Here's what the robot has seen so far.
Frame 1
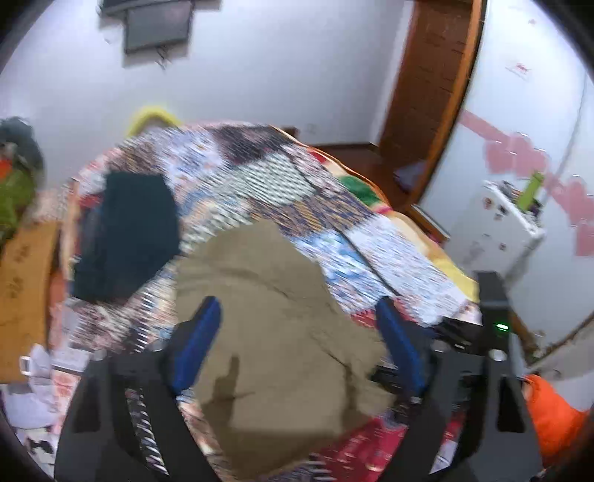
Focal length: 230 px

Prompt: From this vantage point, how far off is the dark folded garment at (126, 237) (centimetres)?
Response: 35.8

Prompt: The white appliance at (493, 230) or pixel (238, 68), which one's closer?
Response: white appliance at (493, 230)

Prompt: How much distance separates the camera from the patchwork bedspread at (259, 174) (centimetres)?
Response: 62.0

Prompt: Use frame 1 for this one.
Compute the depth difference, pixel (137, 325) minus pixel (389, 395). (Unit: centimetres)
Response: 4.9

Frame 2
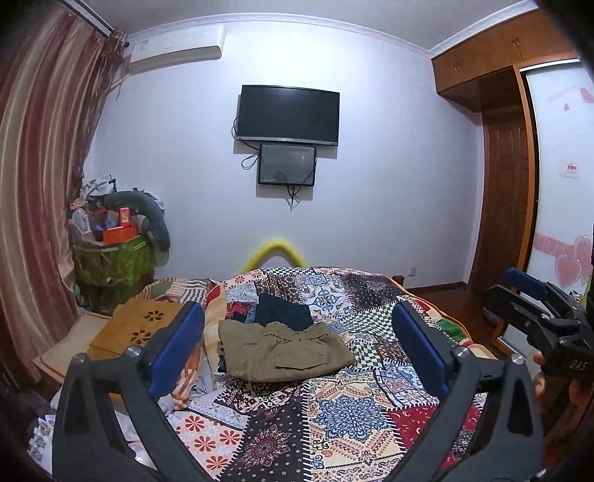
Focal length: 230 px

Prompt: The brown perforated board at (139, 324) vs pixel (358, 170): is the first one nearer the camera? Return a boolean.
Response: True

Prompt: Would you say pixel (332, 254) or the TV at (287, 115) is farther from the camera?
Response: pixel (332, 254)

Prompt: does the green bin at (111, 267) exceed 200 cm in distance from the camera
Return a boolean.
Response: False

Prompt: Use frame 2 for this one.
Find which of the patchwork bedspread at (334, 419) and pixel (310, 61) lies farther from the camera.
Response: pixel (310, 61)

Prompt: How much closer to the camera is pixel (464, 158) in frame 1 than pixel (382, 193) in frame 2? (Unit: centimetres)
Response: 73.2

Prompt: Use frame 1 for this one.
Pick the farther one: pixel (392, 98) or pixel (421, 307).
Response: pixel (392, 98)

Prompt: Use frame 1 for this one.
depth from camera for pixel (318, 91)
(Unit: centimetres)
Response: 157.7

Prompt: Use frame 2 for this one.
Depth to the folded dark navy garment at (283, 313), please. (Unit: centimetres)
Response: 69.7

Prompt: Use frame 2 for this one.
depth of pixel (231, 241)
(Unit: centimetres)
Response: 166.1

